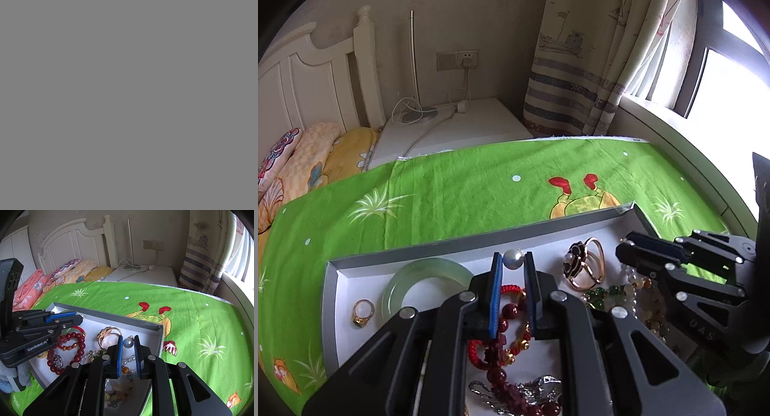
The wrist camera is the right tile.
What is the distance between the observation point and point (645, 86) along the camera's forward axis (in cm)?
43.0

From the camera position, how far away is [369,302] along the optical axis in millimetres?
115

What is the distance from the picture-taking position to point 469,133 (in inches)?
22.31

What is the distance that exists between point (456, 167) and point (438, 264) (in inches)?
5.28

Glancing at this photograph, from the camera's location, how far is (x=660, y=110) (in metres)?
0.424

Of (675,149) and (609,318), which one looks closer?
(609,318)

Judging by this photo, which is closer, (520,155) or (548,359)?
(548,359)

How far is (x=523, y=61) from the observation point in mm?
716

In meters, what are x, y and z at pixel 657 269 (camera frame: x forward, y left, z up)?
(0.103, -0.098, -0.040)

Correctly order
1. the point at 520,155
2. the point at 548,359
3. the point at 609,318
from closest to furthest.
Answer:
1. the point at 609,318
2. the point at 548,359
3. the point at 520,155

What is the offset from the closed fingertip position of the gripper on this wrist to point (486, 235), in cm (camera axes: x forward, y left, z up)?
(0.9, 1.9, 1.8)

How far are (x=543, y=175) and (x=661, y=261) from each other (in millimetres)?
166

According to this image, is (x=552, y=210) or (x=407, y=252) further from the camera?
(x=552, y=210)

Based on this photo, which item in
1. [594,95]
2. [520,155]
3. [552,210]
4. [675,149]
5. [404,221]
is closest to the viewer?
[404,221]

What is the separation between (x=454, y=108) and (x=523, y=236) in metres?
0.740

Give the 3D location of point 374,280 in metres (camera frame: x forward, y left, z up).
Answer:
(0.127, 0.117, -0.058)

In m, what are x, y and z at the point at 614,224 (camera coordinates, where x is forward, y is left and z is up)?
(0.183, -0.104, -0.015)

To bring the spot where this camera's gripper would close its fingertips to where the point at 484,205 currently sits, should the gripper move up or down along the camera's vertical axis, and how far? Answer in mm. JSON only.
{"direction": "up", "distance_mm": 39}

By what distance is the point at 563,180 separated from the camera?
0.229 m

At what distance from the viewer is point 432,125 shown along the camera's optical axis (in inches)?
23.50

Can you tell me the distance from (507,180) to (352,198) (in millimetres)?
195

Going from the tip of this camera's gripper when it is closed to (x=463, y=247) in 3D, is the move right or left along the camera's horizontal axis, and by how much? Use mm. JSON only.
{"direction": "left", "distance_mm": 36}

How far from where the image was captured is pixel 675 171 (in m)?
0.299

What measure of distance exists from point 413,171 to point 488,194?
0.102m

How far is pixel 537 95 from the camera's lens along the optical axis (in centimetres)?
58.7

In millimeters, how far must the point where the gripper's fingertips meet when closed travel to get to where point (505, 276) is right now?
24

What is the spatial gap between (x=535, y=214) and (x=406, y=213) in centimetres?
13.1
